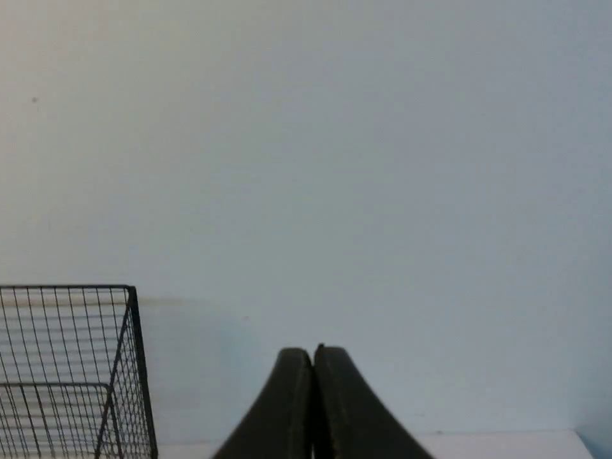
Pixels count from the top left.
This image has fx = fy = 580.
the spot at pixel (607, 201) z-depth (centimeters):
56
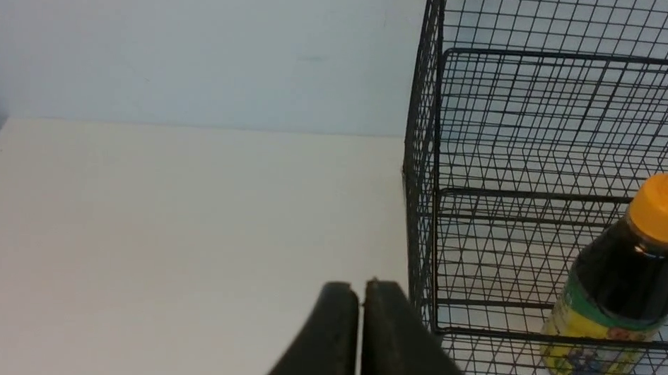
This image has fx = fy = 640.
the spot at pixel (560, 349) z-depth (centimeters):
37
